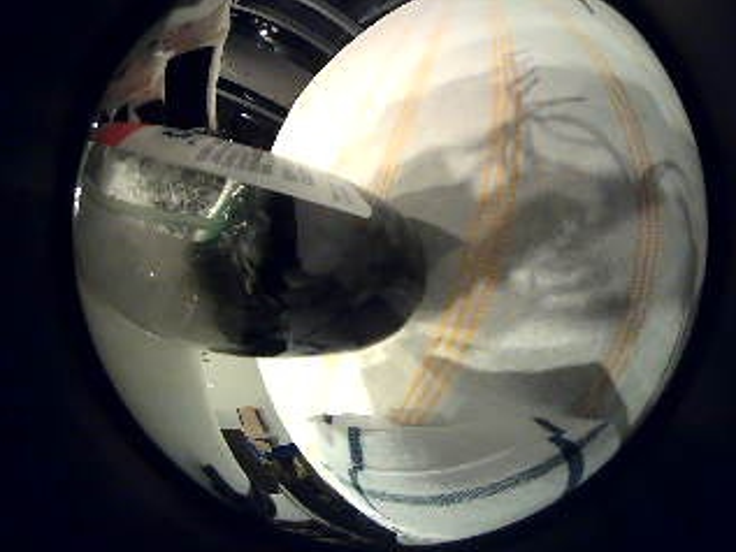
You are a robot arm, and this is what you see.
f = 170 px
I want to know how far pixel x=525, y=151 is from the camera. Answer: 4.0 centimetres
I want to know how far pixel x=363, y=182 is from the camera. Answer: 11.7 centimetres
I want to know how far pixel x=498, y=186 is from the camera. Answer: 5.2 centimetres
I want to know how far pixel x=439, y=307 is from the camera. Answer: 7.4 centimetres
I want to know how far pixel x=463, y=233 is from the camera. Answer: 6.5 centimetres
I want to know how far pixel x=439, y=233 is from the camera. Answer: 7.3 centimetres
